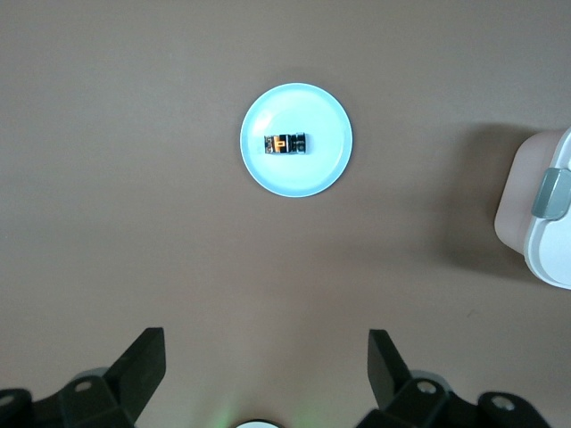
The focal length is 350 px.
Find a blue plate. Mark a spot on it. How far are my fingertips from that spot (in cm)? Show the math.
Where the fingertips would meet: pixel (266, 348), depth ≈ 16.4 cm
Blue plate: pixel (292, 107), depth ≈ 57.2 cm
Ahead = object depth - fingertip depth = 57.2 - 16.4 = 40.8 cm
Right of the fingertips ≈ 1.7 cm
Down from the fingertips ≈ -24.5 cm
Distance = sqrt(ahead^2 + right^2 + down^2) = sqrt(40.8^2 + 1.7^2 + (-24.5)^2) = 47.6 cm
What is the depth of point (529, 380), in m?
0.655
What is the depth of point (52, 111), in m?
0.596
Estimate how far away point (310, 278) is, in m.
0.635
